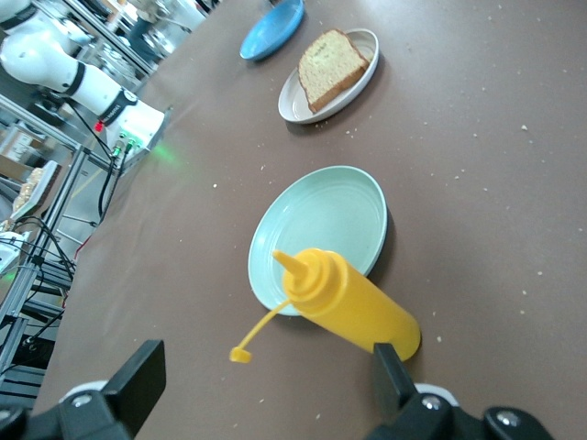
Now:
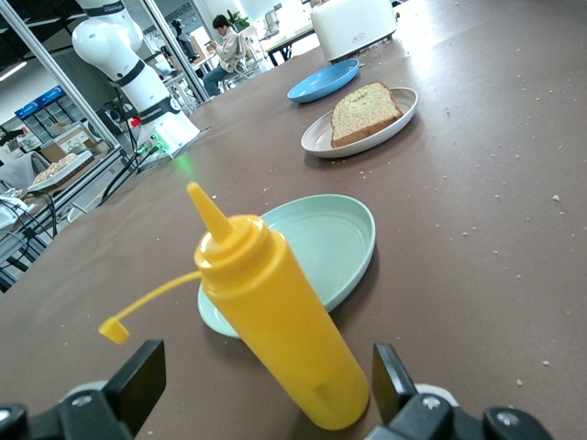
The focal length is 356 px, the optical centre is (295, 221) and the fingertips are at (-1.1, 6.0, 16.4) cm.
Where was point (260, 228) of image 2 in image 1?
[327, 259]
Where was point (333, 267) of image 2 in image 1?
[356, 231]
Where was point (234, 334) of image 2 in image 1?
[298, 313]
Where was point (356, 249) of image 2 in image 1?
[370, 212]
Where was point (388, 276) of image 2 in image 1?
[404, 229]
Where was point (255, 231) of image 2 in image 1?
[324, 263]
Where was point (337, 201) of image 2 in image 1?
[339, 171]
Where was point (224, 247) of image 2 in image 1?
[308, 283]
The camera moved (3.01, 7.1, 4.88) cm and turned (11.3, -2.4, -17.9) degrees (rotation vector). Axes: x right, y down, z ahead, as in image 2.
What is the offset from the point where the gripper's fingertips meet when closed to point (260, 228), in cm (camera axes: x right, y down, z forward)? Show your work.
In image 1: (327, 259)
Lens distortion: small
Corrected for the turn = (327, 259) rotated by (-11.3, 2.4, 17.9) degrees = (318, 343)
Parallax in y = 343 − 228 = 115 px
Pixels from centre = 343 − 221 = 122 px
Depth = (focal length × move down − pixels from centre × move ahead) / parallax = (356 × 7.1 − 122 × 4.88) / 115 = (2527.6 − 595.36) / 115 = 1932.24 / 115 = 16.8 cm
Right of the camera = (x − centre x) × depth / focal length = (260 − 295) × 16.8 / 356 = -1.7 cm
Down from the camera = (y − centre y) × depth / focal length = (228 − 221) × 16.8 / 356 = 0.3 cm
From the fingertips = (right, down, depth) − fingertips = (-1.7, 0.3, 16.8) − (-1.1, 6.0, 16.4) = (-0.6, -5.7, 0.4) cm
Would the fingertips close on that exact spot? no
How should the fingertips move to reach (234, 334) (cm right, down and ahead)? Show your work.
In image 1: (298, 313)
Lens distortion: small
Corrected for the turn = (298, 313) rotated by (-11.3, 2.4, 17.9) degrees = (272, 390)
Parallax in y = 390 − 334 = 56 px
Pixels from centre = 390 − 221 = 169 px
Depth = (focal length × move down − pixels from centre × move ahead) / parallax = (356 × 7.1 − 169 × 4.88) / 56 = (2527.6 − 824.72) / 56 = 1702.88 / 56 = 30.4 cm
Right of the camera = (x − centre x) × depth / focal length = (234 − 295) × 30.4 / 356 = -5.2 cm
Down from the camera = (y − centre y) × depth / focal length = (334 − 221) × 30.4 / 356 = 9.6 cm
From the fingertips = (right, down, depth) − fingertips = (-5.2, 9.6, 30.4) − (-1.1, 6.0, 16.4) = (-4.1, 3.6, 14.0) cm
Would the fingertips close on that exact spot? no
